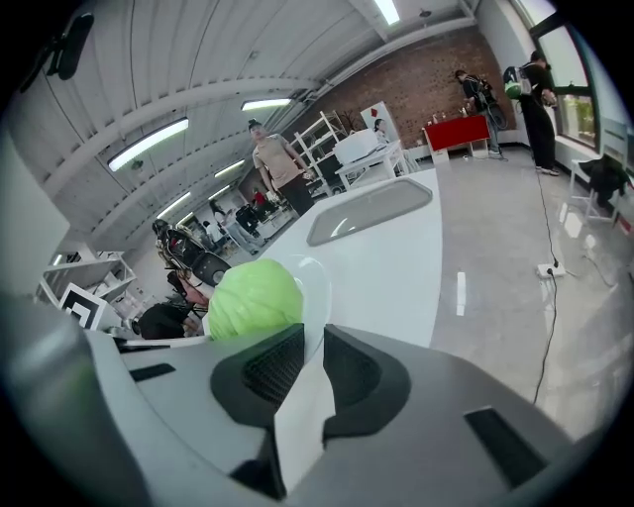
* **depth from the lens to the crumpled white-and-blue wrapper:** Not found.
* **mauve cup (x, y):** No mauve cup visible.
